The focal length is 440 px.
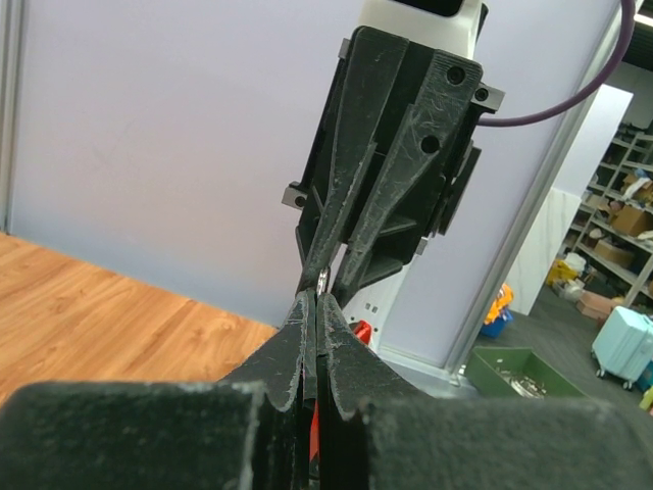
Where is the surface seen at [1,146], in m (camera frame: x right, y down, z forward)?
(-0.659, -0.199, 0.874)

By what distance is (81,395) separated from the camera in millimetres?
33

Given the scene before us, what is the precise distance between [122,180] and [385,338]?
0.634 metres

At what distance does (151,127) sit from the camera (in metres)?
0.854

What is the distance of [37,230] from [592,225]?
6.235 metres

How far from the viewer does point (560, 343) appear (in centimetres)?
358.1

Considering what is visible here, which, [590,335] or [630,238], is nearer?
[590,335]

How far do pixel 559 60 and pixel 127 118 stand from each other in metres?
0.791

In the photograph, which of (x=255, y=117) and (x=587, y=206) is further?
(x=587, y=206)

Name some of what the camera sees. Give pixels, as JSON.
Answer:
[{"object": "keyring", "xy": [323, 278]}]

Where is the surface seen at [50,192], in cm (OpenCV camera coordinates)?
(-58.3, -11.1, 91.4)

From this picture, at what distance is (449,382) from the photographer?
35.60 inches

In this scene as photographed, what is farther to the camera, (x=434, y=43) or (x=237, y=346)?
(x=237, y=346)

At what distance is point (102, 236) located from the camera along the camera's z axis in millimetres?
931

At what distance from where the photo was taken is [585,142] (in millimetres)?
3567

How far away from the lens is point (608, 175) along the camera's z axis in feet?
19.042

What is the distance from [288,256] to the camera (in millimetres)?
903

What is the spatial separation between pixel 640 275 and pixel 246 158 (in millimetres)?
4773
